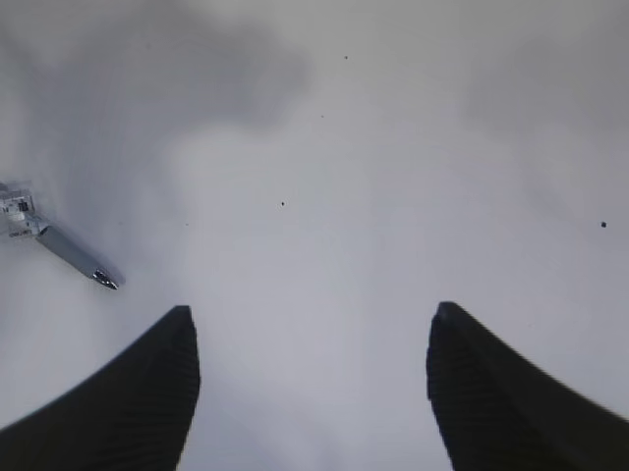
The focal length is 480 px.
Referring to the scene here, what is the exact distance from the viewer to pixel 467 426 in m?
0.097

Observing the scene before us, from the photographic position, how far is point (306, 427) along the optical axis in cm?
34.1

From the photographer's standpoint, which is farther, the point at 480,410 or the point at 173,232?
the point at 173,232

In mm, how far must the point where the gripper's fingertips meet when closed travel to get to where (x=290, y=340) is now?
222

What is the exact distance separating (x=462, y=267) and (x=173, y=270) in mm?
202

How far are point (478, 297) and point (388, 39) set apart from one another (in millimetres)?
193

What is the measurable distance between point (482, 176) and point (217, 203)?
187 mm

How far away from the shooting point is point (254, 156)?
1.056ft

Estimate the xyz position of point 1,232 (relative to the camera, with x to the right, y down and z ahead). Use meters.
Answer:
(-0.192, 0.009, 0.296)

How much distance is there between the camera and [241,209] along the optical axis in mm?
323

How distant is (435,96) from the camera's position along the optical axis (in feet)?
1.104

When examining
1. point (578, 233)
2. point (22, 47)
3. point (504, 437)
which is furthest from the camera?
point (578, 233)

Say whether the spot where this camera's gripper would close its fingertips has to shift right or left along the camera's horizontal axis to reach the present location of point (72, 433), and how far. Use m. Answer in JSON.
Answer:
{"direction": "left", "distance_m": 0.033}

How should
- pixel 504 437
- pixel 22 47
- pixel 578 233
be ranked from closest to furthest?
pixel 504 437
pixel 22 47
pixel 578 233

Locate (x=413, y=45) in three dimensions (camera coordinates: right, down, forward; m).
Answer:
(0.066, -0.117, 0.331)

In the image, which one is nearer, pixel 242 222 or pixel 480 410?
pixel 480 410

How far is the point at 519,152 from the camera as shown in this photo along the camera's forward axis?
0.348 metres

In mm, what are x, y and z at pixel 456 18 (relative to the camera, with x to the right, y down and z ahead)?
(96, -137, 334)

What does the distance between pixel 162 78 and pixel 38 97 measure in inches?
2.97

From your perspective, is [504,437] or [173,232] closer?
[504,437]

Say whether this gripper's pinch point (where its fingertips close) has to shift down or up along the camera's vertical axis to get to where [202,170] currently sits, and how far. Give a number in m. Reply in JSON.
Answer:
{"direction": "up", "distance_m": 0.056}

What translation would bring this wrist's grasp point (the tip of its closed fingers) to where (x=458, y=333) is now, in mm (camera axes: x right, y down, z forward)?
(30, -1, -21)

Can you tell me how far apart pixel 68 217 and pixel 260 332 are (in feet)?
0.475

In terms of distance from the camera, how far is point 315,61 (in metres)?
0.323

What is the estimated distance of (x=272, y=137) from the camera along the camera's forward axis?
323mm

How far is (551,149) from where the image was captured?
351 mm

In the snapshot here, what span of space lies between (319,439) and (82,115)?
0.269 m
